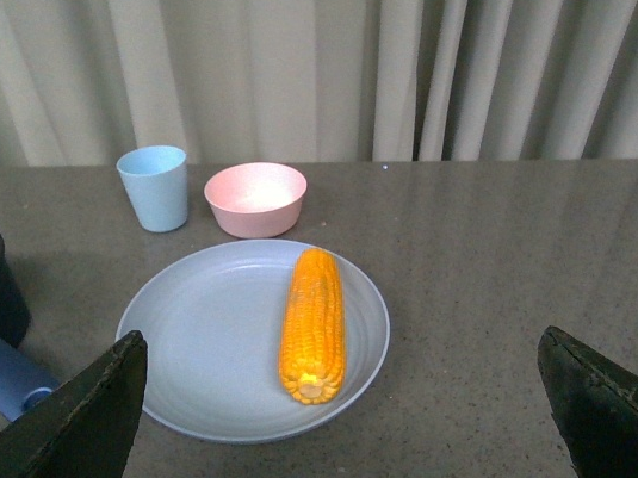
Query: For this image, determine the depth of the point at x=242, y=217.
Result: It's 51.5 cm away.
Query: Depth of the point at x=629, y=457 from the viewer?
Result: About 7.8 cm from the camera.
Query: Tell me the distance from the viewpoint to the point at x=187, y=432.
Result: I'd estimate 30.7 cm.
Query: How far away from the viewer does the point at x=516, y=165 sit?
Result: It's 71.5 cm away.
